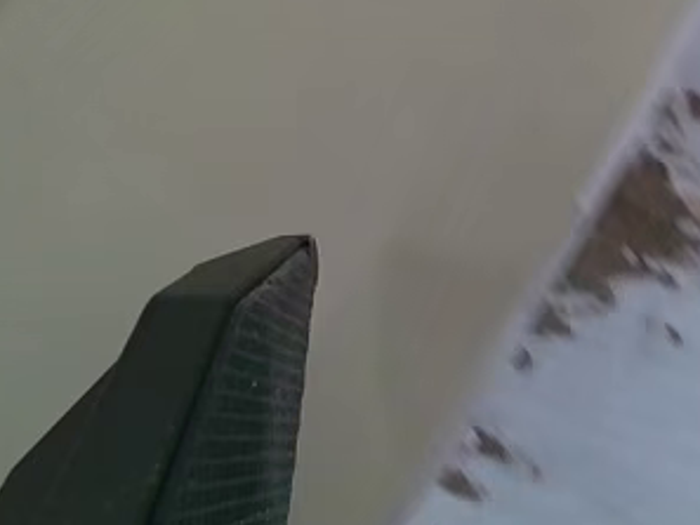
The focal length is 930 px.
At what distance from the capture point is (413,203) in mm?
132

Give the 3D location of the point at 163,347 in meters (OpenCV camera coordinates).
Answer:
(-0.014, 0.006, 0.075)

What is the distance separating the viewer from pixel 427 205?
0.432 feet

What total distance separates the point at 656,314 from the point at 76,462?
9.1 centimetres

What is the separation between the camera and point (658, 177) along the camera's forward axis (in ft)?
0.437

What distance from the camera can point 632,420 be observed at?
133 mm

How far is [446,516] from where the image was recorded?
5.26 inches

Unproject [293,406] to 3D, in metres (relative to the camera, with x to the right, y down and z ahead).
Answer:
(-0.005, 0.014, 0.096)

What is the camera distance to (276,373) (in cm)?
9.0

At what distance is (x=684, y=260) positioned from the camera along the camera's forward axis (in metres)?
0.133

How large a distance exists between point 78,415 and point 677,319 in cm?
9.2

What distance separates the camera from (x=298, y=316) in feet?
0.326

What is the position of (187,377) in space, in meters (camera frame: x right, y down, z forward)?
(-0.012, 0.008, 0.072)

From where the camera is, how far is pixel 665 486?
0.434ft
